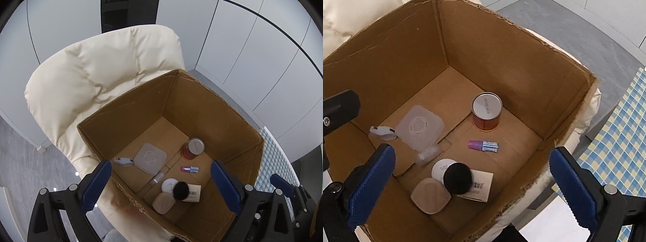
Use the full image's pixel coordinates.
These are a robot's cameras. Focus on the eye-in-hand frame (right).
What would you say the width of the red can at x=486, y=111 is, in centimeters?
5.2
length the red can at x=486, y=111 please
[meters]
0.076
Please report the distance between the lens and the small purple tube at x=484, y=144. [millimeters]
351
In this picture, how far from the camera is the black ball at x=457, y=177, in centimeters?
29.5
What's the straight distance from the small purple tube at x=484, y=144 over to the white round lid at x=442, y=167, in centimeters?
8.6
